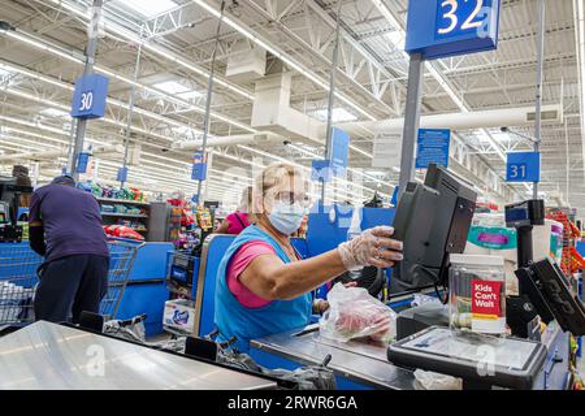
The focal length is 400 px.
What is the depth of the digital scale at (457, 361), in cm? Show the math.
Edge pixels: (387, 348), (540, 370)
Real size ≈ 36.5 cm
Apparent size = √((540 − 387)² + (370 − 348)²) = 155 px
Distance = focal length × real size / apparent size = 400 × 36.5 / 155 = 94.2 cm
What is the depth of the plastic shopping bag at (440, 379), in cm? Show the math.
Edge pixels: (414, 378), (462, 383)
Real size ≈ 11.6 cm
Apparent size = √((462 − 414)² + (383 − 378)²) = 48 px
Distance = focal length × real size / apparent size = 400 × 11.6 / 48 = 96.7 cm
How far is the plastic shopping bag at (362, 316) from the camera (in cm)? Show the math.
Edge pixels: (320, 319), (396, 319)
Real size ≈ 27.7 cm
Apparent size = 396 − 320 = 76 px
Distance = focal length × real size / apparent size = 400 × 27.7 / 76 = 145.8 cm
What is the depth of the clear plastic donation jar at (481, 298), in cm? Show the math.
Edge pixels: (477, 254), (477, 332)
Real size ≈ 21.7 cm
Apparent size = 332 − 254 = 78 px
Distance = focal length × real size / apparent size = 400 × 21.7 / 78 = 111.3 cm
